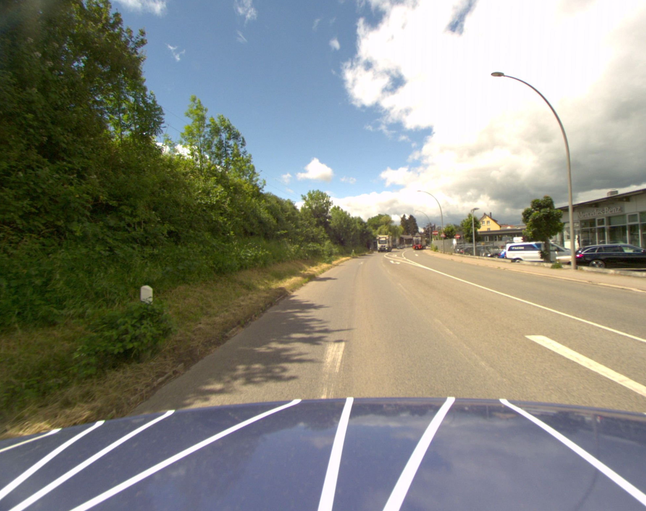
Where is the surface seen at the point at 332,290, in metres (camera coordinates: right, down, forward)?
(0.40, 1.30, 11.22)

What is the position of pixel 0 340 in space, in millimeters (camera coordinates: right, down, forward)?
(-3989, 1051, 4167)

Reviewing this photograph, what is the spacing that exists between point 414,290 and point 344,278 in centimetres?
517

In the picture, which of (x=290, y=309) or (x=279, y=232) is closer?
(x=290, y=309)

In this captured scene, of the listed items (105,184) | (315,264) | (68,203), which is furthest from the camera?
(315,264)

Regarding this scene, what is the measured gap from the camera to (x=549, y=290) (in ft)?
30.2

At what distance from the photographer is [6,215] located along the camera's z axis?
204 inches

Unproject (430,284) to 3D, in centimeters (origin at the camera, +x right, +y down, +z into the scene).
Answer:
(436, 115, 1166)

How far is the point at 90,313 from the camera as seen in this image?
17.5 feet

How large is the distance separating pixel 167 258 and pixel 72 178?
8.19ft

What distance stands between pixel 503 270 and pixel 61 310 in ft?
60.2

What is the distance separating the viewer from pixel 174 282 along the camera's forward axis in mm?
7664

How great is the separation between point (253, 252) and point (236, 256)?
2.26m

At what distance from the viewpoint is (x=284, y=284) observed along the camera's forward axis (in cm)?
1192

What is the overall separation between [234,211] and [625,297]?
1415 cm

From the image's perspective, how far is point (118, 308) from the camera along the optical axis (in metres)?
5.77

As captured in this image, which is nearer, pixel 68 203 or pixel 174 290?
pixel 68 203

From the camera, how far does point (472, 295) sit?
9.10m

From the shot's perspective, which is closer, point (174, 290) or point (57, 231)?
point (57, 231)

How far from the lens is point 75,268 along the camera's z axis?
526 cm

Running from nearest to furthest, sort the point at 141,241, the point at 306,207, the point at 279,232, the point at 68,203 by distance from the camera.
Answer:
the point at 68,203 → the point at 141,241 → the point at 279,232 → the point at 306,207

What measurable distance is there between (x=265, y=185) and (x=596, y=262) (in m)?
20.7

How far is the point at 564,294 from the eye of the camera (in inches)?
334
